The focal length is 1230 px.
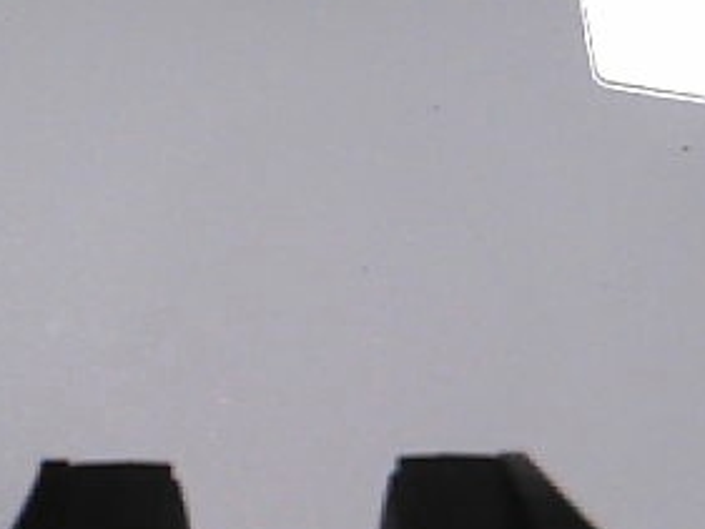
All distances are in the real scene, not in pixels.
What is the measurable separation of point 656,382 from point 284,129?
0.15 meters

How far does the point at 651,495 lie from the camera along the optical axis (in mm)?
391

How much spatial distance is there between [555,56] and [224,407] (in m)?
0.21

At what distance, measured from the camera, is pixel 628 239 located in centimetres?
44.9

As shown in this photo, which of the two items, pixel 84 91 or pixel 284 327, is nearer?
pixel 284 327

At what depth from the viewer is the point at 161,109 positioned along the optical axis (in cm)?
43.5

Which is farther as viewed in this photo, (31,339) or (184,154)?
(184,154)

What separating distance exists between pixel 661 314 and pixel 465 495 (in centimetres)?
34.0

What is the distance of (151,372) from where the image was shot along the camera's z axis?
14.74 inches

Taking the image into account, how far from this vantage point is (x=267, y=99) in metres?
0.45

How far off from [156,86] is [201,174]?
42 mm

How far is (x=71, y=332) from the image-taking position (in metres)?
0.38

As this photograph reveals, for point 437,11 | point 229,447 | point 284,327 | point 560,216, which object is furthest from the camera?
point 437,11

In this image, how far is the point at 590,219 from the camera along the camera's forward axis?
45.1 cm

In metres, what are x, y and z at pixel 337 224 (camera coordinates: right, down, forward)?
(-0.005, -0.014, 0.424)

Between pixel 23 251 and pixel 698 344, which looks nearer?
pixel 23 251

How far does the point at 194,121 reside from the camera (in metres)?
0.43

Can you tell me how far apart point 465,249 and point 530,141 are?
6.2cm

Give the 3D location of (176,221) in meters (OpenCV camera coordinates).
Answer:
(-0.059, -0.014, 0.409)

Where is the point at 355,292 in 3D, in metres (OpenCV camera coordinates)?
(0.001, 0.009, 0.409)

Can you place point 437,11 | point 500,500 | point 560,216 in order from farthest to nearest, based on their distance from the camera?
point 437,11, point 560,216, point 500,500

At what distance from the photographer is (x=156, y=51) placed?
0.45 m

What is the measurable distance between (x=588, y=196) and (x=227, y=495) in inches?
7.14
